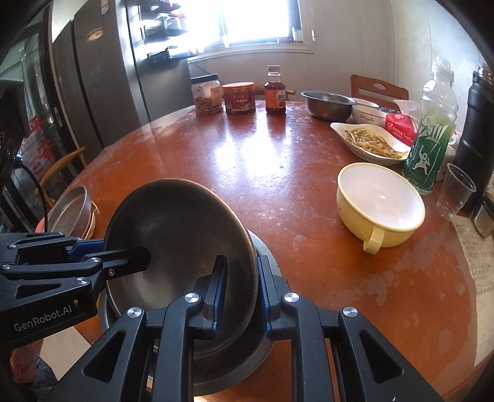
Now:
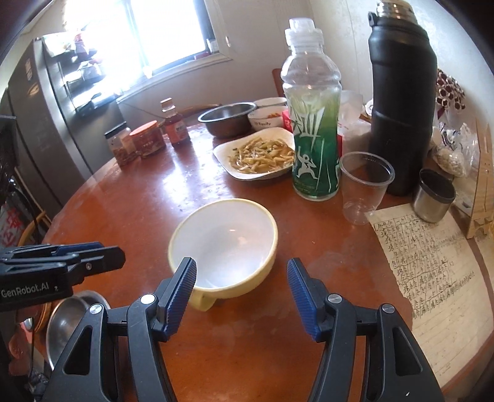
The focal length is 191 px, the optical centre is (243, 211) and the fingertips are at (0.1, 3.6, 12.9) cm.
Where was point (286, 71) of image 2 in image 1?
[430, 89]
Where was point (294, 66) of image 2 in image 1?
[435, 88]
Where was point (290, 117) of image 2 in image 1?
[417, 121]
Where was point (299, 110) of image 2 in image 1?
[432, 120]
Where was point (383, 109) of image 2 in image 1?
[470, 141]
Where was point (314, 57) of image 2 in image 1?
[447, 88]
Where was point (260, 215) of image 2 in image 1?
[404, 186]
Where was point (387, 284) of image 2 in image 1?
[464, 266]
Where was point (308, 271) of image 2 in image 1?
[424, 241]
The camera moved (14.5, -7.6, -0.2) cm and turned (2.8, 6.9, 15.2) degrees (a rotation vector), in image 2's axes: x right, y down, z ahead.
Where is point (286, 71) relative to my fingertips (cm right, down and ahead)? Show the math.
Same point in image 1: (430, 89)
Lens distortion: too large to triangulate
Depth by eye ≈ 15.6 cm
Right of the camera ≈ 4.5 cm
Down from the camera ≈ -14.6 cm
Offset = (right, down, depth) - fingertips = (4.5, -14.6, 15.6) - (0.1, 3.6, 12.9) = (4.4, -18.2, 2.7) cm
Between the fingers? no
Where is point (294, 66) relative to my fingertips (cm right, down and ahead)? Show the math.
Same point in image 1: (435, 88)
Lens distortion: too large to triangulate
Depth by eye ≈ 14.7 cm
Right of the camera ≈ 5.1 cm
Down from the camera ≈ -14.7 cm
Offset = (right, down, depth) - fingertips = (5.1, -14.7, 14.7) - (0.1, 3.6, 12.9) = (5.0, -18.3, 1.8) cm
Between the fingers? no
